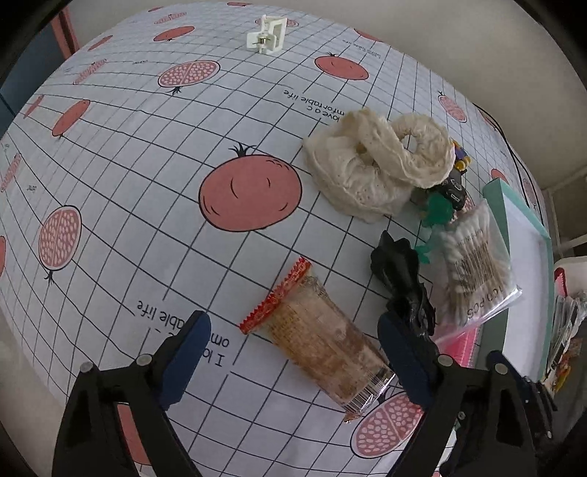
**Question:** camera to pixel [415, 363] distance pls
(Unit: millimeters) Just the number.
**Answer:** 71

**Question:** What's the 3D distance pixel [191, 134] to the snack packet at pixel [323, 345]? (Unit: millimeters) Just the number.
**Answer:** 184

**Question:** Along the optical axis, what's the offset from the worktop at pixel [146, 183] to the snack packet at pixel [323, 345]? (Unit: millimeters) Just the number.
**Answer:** -31

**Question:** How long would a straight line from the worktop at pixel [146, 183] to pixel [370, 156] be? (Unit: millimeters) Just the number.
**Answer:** 165

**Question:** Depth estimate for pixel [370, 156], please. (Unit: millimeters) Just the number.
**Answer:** 134

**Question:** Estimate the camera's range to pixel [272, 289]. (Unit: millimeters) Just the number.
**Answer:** 141

